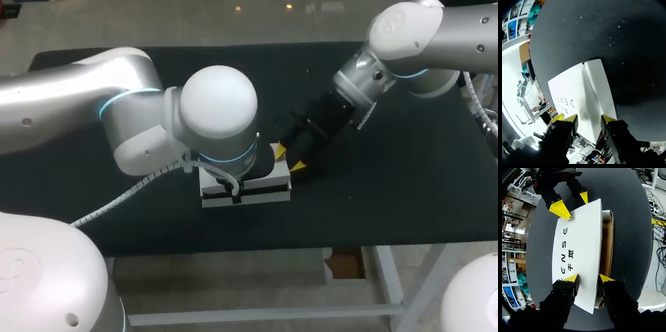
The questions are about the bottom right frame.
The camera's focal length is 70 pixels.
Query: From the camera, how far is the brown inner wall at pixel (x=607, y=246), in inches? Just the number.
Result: 5.6
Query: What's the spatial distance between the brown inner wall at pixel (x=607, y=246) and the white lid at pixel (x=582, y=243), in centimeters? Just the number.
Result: 6.2
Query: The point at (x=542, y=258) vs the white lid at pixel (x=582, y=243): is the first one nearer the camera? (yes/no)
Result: no
